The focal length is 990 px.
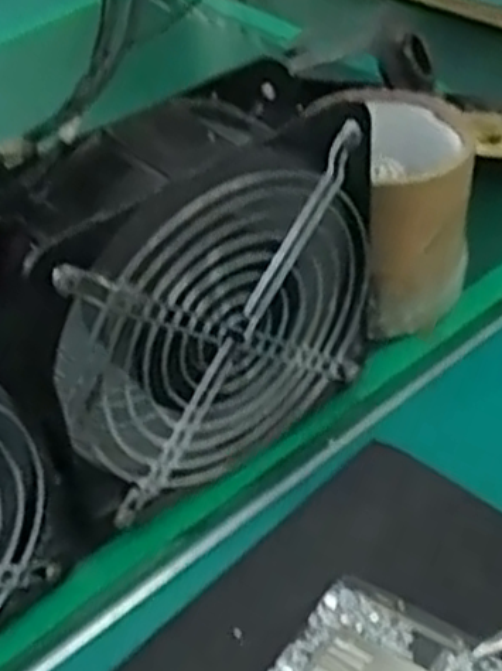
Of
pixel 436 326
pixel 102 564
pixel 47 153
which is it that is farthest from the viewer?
pixel 436 326

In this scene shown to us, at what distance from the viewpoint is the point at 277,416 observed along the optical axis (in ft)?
1.391

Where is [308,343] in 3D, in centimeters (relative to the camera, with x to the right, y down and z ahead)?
(2.4, 0.3, 41.2)

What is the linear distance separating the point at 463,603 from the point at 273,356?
4.87 inches

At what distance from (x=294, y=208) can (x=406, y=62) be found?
245mm

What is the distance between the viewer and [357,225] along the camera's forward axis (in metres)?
0.394

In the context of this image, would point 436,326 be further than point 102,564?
Yes

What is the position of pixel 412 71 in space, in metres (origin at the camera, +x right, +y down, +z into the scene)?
(0.093, -0.152, 0.573)

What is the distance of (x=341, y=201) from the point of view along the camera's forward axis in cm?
37.9

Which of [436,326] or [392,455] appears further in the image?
[436,326]

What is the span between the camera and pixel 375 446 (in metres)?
0.441

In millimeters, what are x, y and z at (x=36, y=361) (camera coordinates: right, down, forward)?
(-71, 9, 328)

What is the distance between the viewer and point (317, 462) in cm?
44.6

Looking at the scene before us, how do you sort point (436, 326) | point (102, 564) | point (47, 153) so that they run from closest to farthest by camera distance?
point (47, 153), point (102, 564), point (436, 326)

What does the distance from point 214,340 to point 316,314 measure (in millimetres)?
54

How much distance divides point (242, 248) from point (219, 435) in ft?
0.271

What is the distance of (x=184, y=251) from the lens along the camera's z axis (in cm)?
33.9

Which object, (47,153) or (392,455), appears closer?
(47,153)

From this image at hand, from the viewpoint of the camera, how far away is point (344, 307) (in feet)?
1.365

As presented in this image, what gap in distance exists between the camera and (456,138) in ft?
1.530

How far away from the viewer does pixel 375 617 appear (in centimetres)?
37.0

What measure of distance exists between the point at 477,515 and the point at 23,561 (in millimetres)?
183
